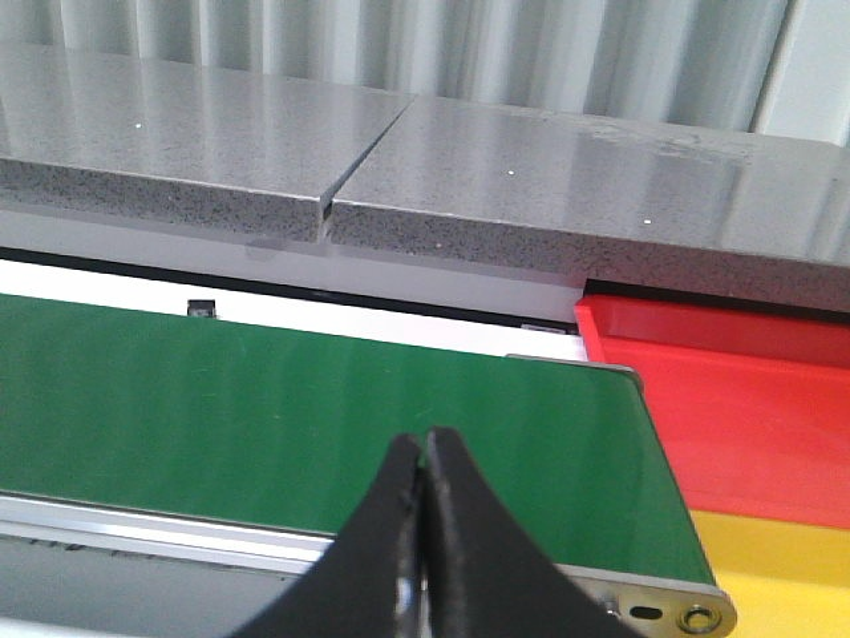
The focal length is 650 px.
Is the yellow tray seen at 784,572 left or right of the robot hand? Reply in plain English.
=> Relative to my fingers, the yellow tray seen at 784,572 is on my right.
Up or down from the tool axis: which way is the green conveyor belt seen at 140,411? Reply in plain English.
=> In the end effector's frame, pointing straight at the green conveyor belt seen at 140,411 requires the gripper to move down.
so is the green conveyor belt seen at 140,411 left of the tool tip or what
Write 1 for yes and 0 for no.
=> 1
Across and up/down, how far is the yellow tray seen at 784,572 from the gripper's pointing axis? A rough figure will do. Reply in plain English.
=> The sideways and vertical offset from the gripper's axis to the yellow tray seen at 784,572 is 18 centimeters right and 18 centimeters down.
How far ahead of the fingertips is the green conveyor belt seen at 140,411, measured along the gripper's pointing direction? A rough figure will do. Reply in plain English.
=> The axial distance from the jaws to the green conveyor belt seen at 140,411 is 17 centimeters.
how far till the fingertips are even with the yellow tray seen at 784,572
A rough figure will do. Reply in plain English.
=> Depth-wise, along the approach, the yellow tray seen at 784,572 lies in front of the fingers by 17 centimeters.
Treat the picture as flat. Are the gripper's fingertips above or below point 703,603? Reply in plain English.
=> In the picture, the gripper's fingertips are above point 703,603.
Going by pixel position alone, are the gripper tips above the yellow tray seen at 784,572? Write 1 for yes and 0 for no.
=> 1.
